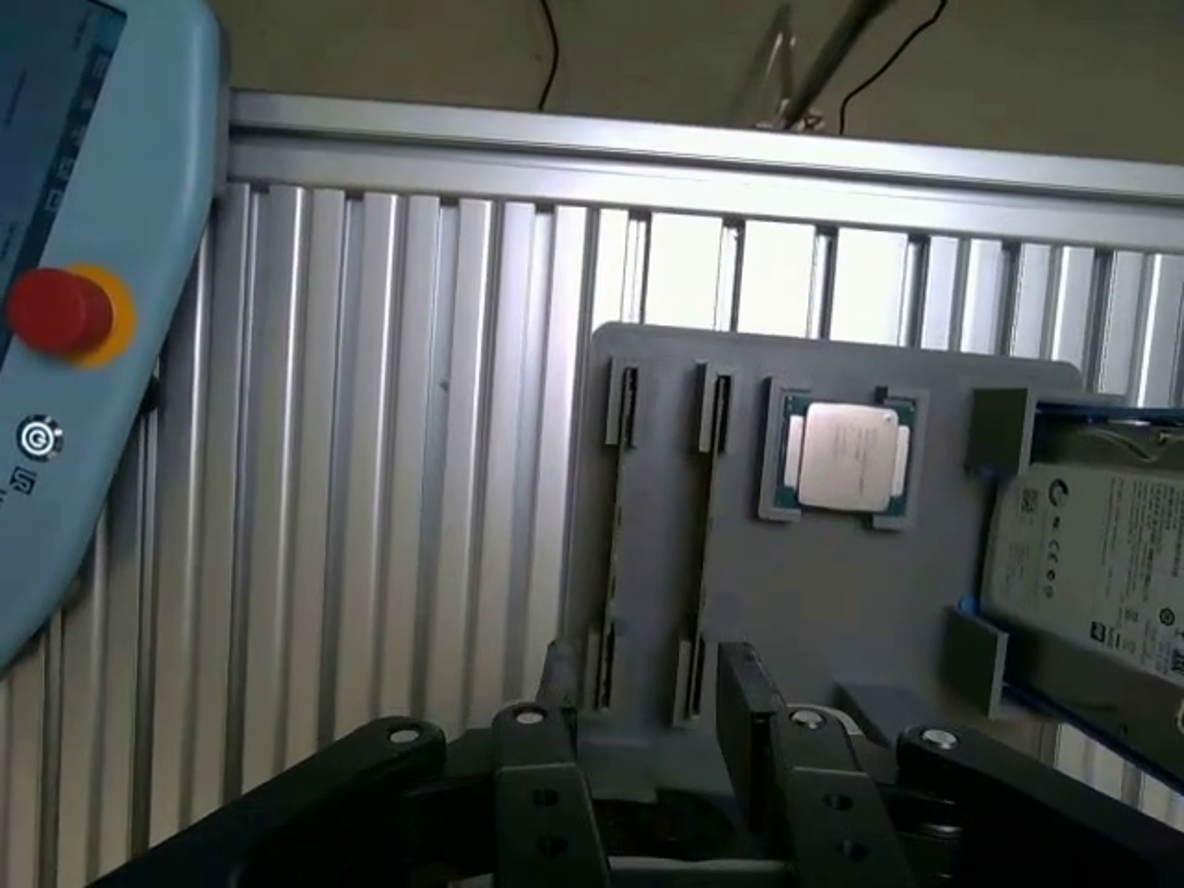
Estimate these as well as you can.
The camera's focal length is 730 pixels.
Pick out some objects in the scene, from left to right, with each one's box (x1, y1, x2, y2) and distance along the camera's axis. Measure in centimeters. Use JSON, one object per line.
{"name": "gray plastic tray", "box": [564, 326, 1082, 796], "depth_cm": 30.7}
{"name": "CPU processor chip", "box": [775, 392, 916, 516], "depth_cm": 29.1}

